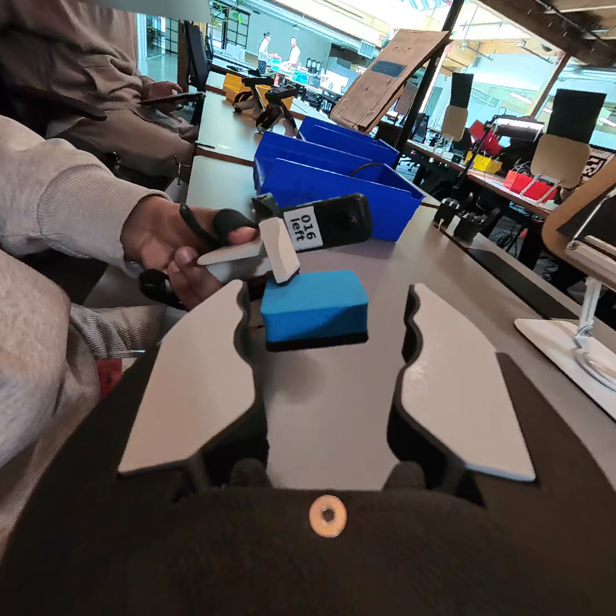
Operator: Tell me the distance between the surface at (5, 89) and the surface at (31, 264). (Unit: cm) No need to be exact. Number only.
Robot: 90
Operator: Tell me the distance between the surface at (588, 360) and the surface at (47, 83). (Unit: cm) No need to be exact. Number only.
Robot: 136
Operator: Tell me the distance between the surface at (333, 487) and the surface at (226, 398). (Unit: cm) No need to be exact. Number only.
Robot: 17
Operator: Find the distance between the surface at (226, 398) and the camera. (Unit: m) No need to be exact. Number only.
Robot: 0.08
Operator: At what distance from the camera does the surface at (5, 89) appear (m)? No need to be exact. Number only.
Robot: 0.86
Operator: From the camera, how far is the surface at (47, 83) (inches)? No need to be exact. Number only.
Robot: 34
